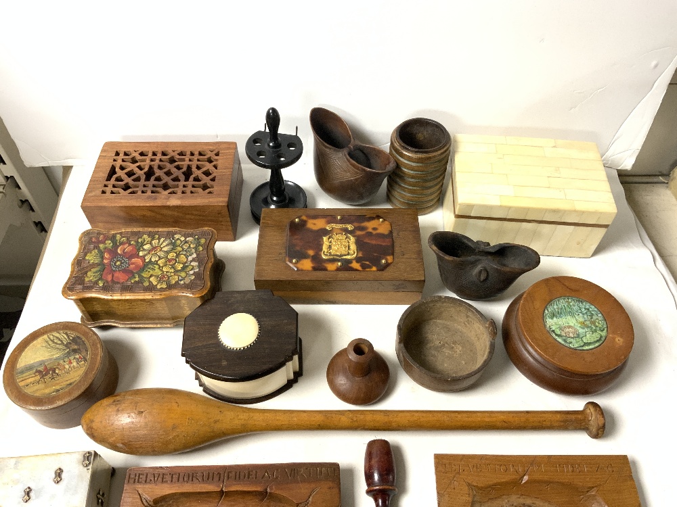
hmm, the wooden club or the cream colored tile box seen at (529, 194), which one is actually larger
The wooden club.

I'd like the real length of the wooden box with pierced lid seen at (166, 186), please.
0.188 m.

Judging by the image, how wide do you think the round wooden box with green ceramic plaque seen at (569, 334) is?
0.141 m.

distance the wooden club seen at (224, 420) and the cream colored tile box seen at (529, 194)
0.439 m.

